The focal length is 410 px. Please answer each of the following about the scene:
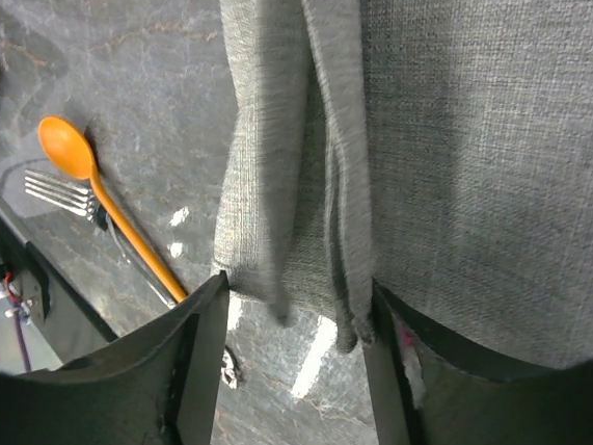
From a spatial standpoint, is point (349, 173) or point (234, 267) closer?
point (349, 173)

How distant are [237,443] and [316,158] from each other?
20.2cm

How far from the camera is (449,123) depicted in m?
0.120

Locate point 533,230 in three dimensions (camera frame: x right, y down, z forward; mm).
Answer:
(67, 2, 114)

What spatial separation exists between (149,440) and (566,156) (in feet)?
0.380

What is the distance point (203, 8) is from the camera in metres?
0.170

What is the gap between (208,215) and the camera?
0.208 meters

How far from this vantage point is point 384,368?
0.103m

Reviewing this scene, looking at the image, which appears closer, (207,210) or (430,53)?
(430,53)

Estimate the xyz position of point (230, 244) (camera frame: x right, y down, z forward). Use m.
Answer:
(-0.025, 0.008, 0.154)

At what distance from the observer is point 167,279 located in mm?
243

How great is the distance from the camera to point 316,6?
0.116 m

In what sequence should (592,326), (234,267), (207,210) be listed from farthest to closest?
1. (207,210)
2. (234,267)
3. (592,326)

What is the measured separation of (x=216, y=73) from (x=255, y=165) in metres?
0.060

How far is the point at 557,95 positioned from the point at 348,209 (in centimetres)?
6.3

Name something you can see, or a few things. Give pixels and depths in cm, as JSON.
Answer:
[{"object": "orange spoon", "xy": [65, 150], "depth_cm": 26.4}, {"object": "metal fork", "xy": [57, 194], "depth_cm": 31.8}, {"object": "napkin", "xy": [467, 134], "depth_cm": 11.8}]

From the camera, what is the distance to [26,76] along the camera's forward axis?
0.300m

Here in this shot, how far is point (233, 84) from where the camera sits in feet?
0.563
